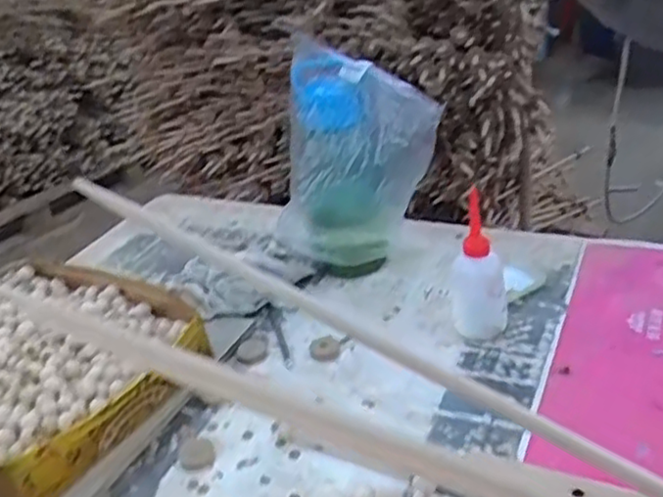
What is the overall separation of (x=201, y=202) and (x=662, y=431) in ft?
2.678

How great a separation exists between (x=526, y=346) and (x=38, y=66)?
2282mm

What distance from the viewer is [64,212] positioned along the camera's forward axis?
2545mm

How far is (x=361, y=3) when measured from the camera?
4.740 feet

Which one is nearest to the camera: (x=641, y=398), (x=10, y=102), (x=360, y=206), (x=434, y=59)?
(x=641, y=398)

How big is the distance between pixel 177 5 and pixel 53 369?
3.367 ft

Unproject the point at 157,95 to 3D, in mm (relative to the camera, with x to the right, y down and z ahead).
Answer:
(-408, -358, 1607)

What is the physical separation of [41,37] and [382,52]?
161.7 cm

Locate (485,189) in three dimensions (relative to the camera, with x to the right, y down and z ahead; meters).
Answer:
(0.347, -0.134, 1.552)

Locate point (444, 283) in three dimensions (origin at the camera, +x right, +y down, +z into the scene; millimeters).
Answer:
(143, 44, 871)

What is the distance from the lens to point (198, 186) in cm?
179.3

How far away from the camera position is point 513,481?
608 mm

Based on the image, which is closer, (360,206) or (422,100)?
(422,100)

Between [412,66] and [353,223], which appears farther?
[412,66]

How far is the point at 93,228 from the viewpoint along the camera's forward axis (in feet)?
8.241

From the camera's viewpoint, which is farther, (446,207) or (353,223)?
(446,207)

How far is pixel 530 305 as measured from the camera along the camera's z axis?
0.817 metres

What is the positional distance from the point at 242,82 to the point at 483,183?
58.5cm

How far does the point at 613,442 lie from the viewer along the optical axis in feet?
2.075

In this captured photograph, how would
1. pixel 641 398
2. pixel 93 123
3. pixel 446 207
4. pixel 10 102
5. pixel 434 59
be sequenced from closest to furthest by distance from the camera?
pixel 641 398 < pixel 434 59 < pixel 446 207 < pixel 10 102 < pixel 93 123

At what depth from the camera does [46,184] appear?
8.496ft

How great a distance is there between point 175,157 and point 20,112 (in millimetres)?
1058

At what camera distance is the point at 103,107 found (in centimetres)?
265.7
